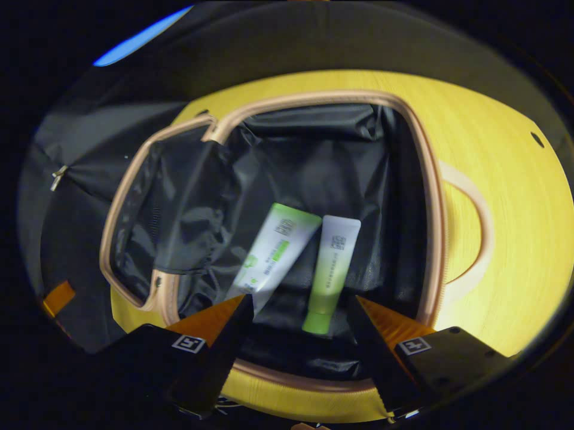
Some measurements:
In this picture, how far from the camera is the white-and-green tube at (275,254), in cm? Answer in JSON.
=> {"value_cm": 17.4}
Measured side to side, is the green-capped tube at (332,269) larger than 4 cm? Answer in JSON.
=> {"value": false}
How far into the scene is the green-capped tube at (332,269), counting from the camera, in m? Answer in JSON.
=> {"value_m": 0.158}
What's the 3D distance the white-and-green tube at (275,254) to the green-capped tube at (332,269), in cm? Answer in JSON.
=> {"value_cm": 5.5}
